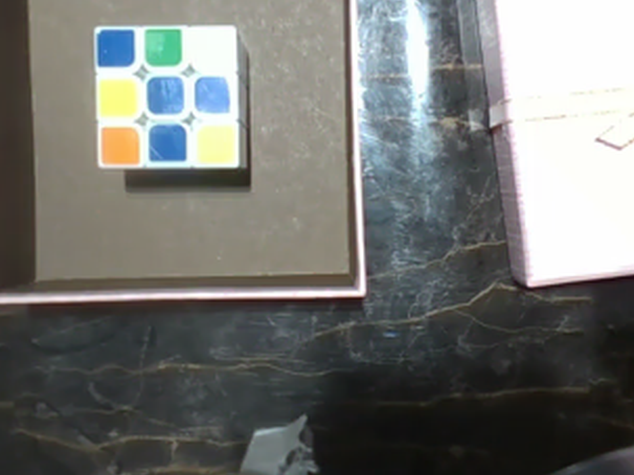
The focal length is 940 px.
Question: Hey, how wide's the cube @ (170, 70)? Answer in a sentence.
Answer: The cube @ (170, 70) measures 5.7 centimeters across.

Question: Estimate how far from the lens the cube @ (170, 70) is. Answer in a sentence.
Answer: The z-distance from the camera to the cube @ (170, 70) is 36.6 centimeters.

